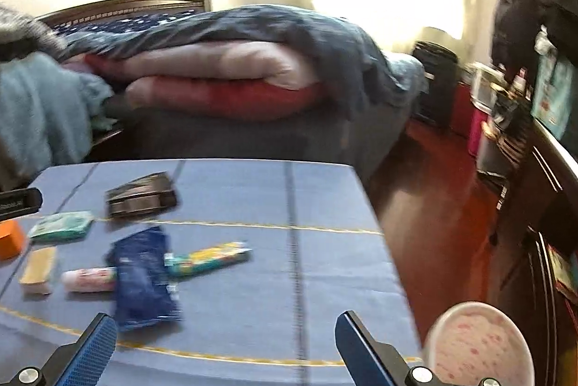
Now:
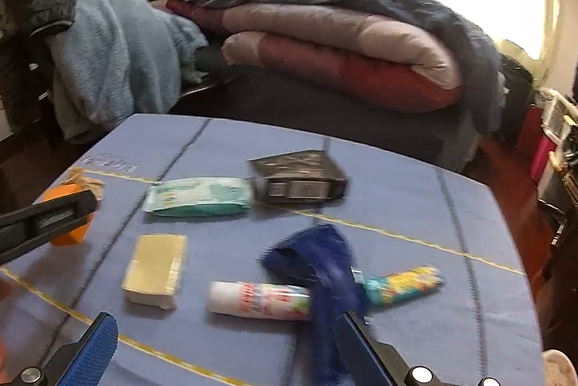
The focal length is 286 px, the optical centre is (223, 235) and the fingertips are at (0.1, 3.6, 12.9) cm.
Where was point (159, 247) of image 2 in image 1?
[41, 257]
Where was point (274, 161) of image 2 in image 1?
[121, 188]
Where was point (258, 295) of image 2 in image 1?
[86, 275]
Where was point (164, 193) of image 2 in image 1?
[40, 225]
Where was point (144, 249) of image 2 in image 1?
[32, 259]
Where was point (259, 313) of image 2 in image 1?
[89, 287]
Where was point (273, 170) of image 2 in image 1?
[114, 194]
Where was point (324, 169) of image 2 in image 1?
[153, 186]
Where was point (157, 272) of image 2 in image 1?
[37, 271]
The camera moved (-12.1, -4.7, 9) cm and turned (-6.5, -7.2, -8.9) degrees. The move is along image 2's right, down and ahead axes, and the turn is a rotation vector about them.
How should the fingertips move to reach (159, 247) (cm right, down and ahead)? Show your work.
In image 1: (41, 257)
Lens distortion: too large to triangulate
Estimated depth ≈ 20.7 cm
Right of the camera ≈ -4.8 cm
Down from the camera ≈ 0.9 cm
From the fingertips = (right, down, depth) − fingertips = (-4.8, 0.9, 20.7) − (0.1, 3.6, 12.9) = (-4.9, -2.7, 7.8) cm
If I closed now, would that point be between the fingertips? no
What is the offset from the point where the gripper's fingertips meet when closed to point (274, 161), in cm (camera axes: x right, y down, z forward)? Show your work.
In image 1: (121, 188)
Lens distortion: too large to triangulate
Estimated depth ≈ 26.3 cm
Right of the camera ≈ 4.8 cm
Down from the camera ≈ -7.0 cm
From the fingertips = (right, down, depth) − fingertips = (4.8, -7.0, 26.3) − (0.1, 3.6, 12.9) = (4.7, -10.6, 13.4) cm
If I closed now, would that point be between the fingertips? no
